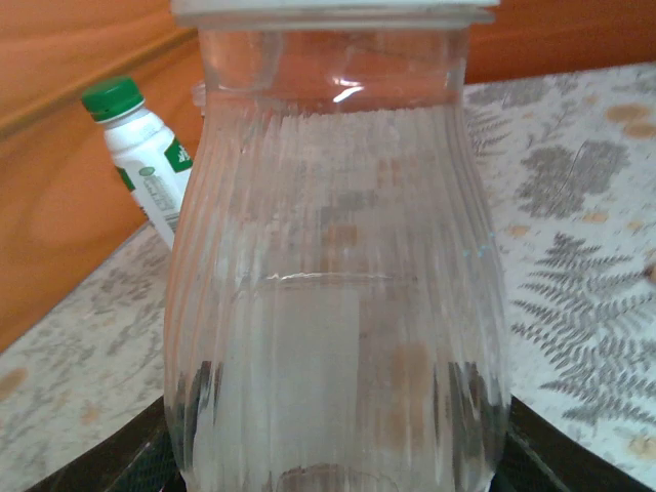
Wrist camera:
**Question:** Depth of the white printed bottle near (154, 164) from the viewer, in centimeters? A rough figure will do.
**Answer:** The white printed bottle near (154, 164) sits 31 centimeters from the camera.

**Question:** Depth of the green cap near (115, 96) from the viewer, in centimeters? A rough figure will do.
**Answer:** The green cap near (115, 96) sits 28 centimeters from the camera.

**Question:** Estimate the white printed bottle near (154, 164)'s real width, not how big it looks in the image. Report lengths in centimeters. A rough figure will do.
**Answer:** The width of the white printed bottle near (154, 164) is 5 centimeters.

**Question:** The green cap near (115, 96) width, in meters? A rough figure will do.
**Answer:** The width across the green cap near (115, 96) works out to 0.04 meters.

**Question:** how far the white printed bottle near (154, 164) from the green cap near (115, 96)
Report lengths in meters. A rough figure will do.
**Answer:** Between the white printed bottle near (154, 164) and the green cap near (115, 96), the distance is 0.05 meters.

